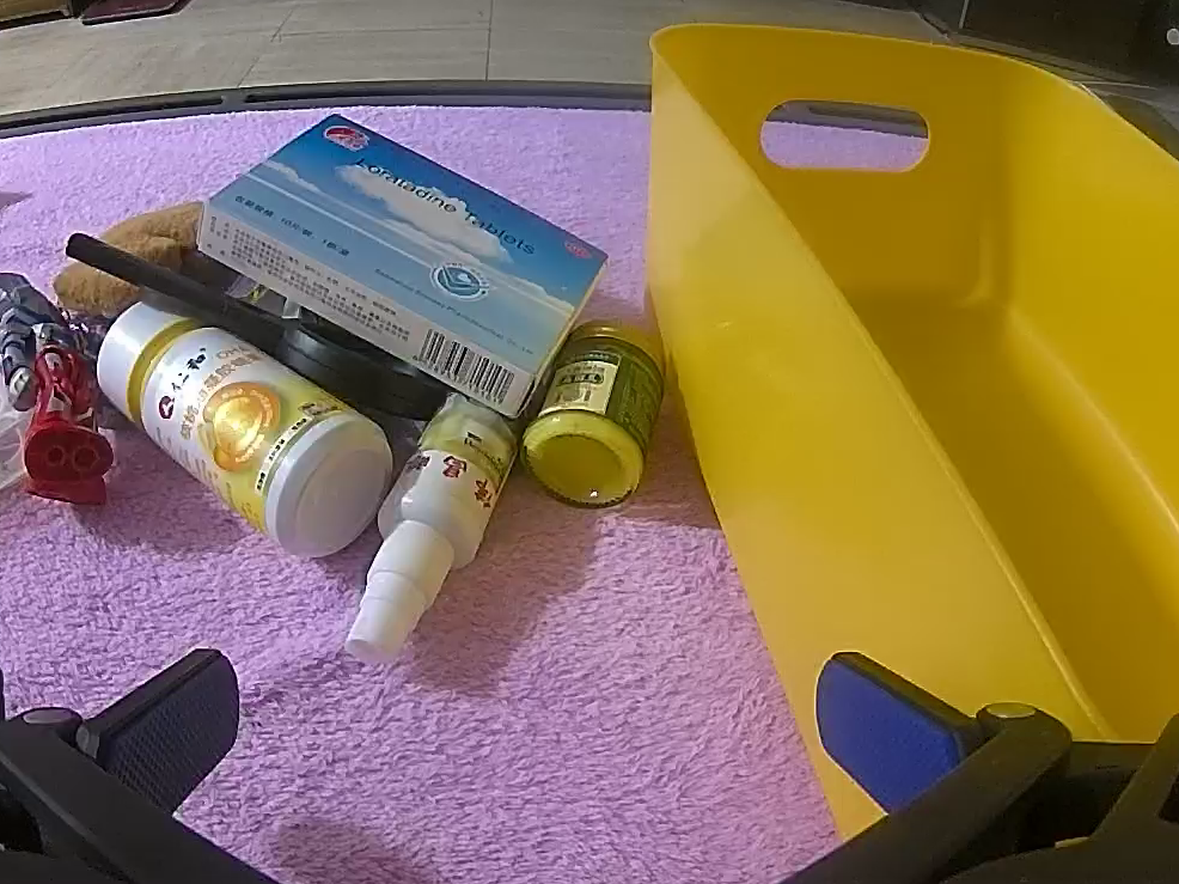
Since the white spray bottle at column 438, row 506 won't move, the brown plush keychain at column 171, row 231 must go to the right in the image to meet it.
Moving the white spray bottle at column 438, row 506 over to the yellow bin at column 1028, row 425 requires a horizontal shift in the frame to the right.
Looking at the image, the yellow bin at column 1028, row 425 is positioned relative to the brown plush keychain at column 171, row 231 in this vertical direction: down.
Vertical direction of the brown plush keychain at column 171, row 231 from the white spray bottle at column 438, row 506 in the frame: up
